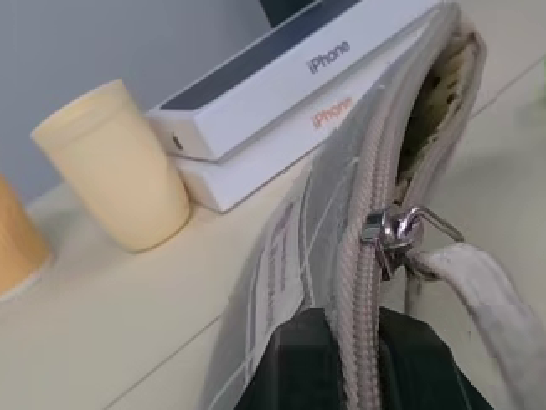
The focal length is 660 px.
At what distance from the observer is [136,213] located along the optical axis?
1.238 ft

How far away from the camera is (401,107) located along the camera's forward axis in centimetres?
12.3

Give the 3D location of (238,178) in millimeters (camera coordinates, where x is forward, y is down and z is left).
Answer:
(374, -14, 19)

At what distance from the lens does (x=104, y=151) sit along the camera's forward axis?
0.367 meters

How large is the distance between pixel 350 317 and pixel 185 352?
0.200 metres

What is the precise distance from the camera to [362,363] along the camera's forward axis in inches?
2.91

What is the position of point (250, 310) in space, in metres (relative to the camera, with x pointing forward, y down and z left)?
(0.142, 0.023, 0.005)

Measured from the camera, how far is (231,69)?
1.349 feet

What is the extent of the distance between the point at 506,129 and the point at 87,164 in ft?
0.708

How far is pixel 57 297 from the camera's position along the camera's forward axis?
0.393m

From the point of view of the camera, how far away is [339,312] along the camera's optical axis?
0.267ft

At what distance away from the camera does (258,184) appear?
381 millimetres

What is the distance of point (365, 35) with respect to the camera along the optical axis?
39.1 cm

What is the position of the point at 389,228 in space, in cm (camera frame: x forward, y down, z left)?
(9.2, 0.3, -1.6)

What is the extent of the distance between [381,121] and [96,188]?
27.7 cm

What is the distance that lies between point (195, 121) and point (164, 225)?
6.4 centimetres
